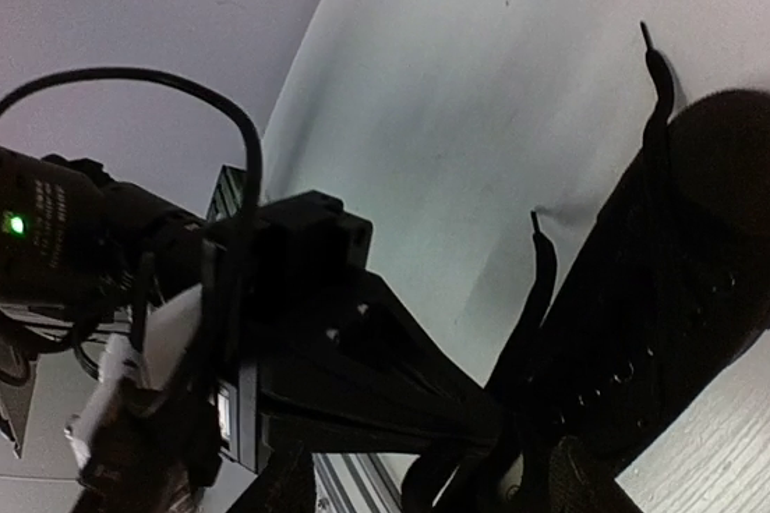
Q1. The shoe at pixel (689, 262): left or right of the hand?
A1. right

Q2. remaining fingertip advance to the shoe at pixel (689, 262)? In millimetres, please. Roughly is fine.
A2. 68

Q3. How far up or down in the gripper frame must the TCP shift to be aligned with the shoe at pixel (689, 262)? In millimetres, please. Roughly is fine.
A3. up by 6

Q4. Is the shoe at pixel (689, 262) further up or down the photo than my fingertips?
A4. up

